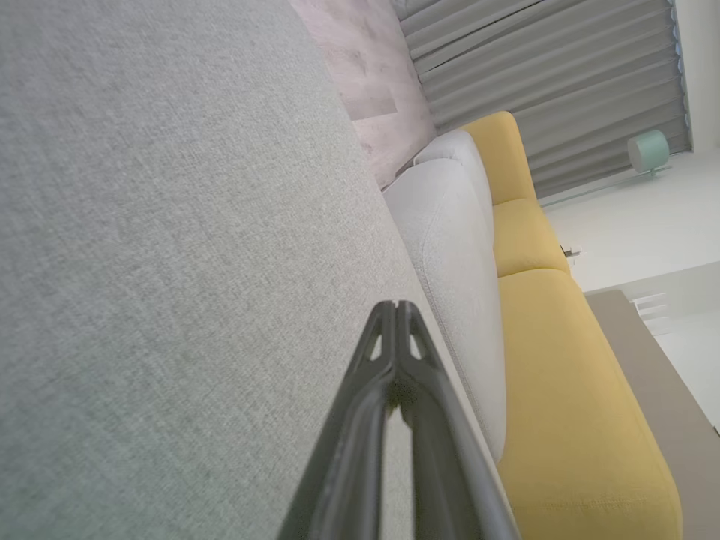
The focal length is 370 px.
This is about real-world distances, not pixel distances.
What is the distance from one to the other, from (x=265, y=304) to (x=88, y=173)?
0.08 m

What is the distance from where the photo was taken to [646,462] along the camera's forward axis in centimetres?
69.3

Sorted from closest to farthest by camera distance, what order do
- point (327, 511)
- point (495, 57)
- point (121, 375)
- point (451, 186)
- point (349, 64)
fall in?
point (327, 511) < point (121, 375) < point (451, 186) < point (349, 64) < point (495, 57)

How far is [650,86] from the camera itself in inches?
111.89

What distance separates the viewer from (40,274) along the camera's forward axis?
0.11m

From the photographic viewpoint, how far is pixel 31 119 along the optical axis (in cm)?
11.9

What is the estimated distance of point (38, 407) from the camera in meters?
0.10

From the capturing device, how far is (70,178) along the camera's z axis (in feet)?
0.40

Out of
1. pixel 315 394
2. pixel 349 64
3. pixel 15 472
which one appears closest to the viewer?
pixel 15 472

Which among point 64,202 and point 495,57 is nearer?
point 64,202

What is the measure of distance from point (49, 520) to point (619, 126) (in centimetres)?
399.0

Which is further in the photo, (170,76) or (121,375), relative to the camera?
(170,76)

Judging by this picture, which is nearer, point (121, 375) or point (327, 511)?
point (327, 511)

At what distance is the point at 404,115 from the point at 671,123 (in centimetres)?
247.3

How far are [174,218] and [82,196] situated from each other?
0.03 metres

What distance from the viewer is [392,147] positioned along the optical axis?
6.238ft

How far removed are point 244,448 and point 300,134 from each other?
204mm

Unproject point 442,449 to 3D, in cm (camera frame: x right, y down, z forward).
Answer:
(1.4, 3.0, 5.9)

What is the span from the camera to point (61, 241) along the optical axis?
11.6 centimetres

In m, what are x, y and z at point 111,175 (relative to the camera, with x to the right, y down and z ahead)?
(-0.086, -0.033, 0.135)

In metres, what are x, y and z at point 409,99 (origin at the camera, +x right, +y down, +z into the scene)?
(0.355, -1.232, 2.659)

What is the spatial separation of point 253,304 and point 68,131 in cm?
8.9

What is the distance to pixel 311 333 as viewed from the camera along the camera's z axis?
0.660 feet
